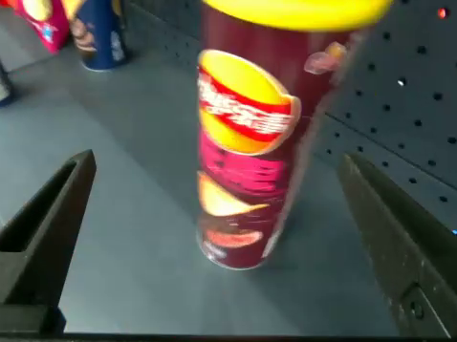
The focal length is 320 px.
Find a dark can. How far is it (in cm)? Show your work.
Pixel: (97, 20)
Edges: (73, 38), (121, 32)
Span in pixels = sqrt((121 - 73)**2 + (38 - 32)**2) = 48 px
Real span ~ 5.9 cm
Depth = focal length * real span / span in pixels = 320 * 5.9 / 48 = 39.3 cm
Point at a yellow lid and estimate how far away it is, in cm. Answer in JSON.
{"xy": [292, 14], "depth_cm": 9.6}
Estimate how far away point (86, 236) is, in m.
0.267
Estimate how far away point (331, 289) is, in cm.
24.1
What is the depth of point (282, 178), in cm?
16.6
